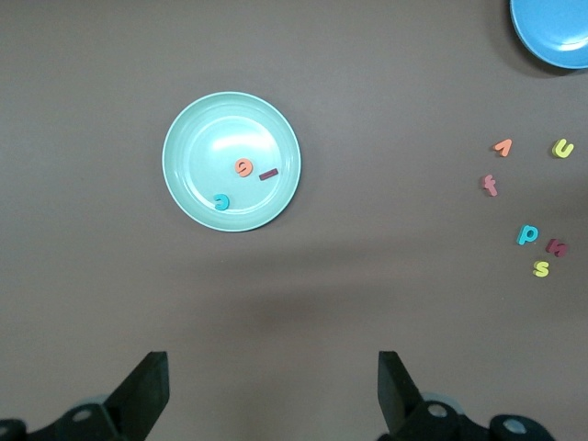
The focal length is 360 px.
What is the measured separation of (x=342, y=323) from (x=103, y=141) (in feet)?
1.506

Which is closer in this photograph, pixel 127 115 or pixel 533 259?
pixel 127 115

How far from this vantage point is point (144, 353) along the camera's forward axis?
0.572 meters

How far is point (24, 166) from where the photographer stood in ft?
1.739

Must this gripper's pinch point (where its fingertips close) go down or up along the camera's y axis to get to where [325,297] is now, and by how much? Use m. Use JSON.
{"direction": "down", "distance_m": 0.052}

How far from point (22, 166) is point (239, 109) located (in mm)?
339

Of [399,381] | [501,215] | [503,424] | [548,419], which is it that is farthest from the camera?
[548,419]

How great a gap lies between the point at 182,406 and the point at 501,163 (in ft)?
2.092

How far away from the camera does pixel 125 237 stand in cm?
54.6

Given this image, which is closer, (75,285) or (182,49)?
(182,49)

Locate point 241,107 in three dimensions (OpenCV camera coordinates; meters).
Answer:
(-0.080, -0.169, 0.510)

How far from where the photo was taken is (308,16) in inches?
19.86

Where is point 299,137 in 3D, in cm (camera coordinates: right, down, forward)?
(0.5, -12.9, 52.8)

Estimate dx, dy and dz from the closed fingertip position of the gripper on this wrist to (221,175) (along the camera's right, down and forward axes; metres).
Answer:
(-0.101, -0.134, 0.364)

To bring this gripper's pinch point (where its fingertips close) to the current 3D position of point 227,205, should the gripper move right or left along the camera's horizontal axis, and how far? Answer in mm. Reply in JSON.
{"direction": "left", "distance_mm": 93}

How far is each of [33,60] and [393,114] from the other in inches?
20.80

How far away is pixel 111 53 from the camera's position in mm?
509

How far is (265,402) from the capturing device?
0.585 m

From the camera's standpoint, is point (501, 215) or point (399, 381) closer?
point (399, 381)

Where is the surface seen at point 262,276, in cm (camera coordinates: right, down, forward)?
(-5.4, 8.0, 55.6)

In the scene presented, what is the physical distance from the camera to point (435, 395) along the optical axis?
1.914 feet

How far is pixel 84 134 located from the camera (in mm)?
525

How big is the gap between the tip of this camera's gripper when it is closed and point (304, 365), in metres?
0.445

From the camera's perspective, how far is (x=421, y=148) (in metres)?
0.531

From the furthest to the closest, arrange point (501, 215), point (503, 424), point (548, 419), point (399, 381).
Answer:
point (548, 419) → point (501, 215) → point (399, 381) → point (503, 424)

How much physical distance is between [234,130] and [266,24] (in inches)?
6.16

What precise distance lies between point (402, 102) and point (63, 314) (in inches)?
24.40
